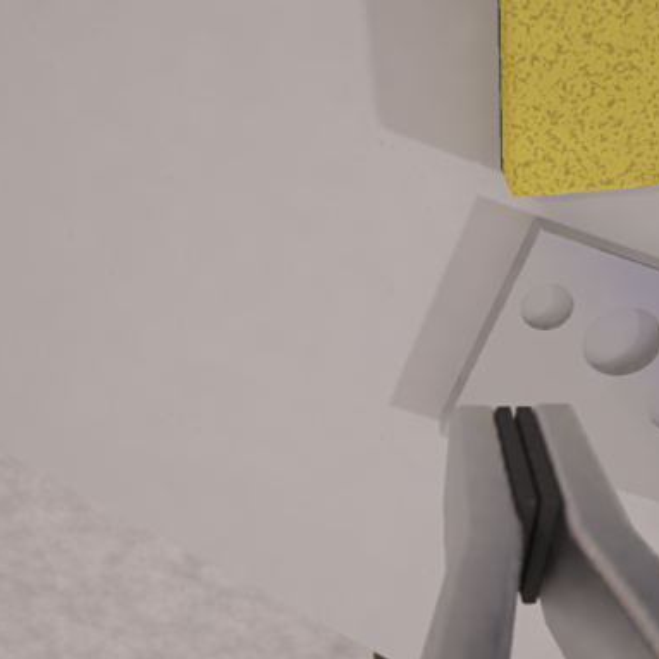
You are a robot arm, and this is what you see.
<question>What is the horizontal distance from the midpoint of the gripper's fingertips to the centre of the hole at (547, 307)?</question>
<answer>approximately 0.057 m</answer>
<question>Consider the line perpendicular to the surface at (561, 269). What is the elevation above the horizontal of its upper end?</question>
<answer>approximately 90 degrees</answer>
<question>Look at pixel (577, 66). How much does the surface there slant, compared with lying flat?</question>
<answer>approximately 0 degrees</answer>
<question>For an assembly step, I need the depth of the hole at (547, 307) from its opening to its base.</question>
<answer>approximately 0.004 m</answer>
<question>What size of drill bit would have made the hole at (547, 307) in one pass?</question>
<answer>approximately 0.020 m</answer>
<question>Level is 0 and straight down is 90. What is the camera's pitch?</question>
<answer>approximately 60 degrees</answer>
